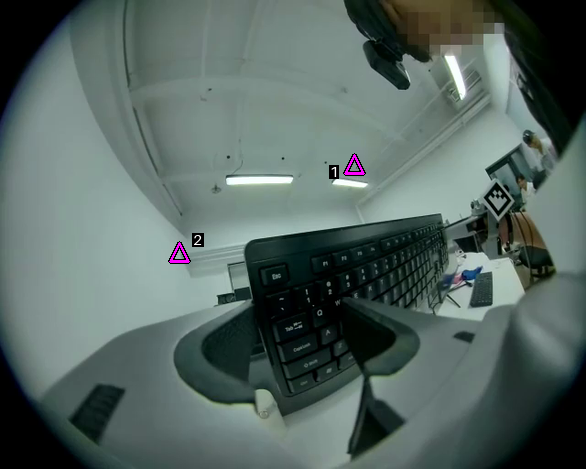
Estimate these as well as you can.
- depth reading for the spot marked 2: 2.2 meters
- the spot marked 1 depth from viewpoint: 3.2 meters
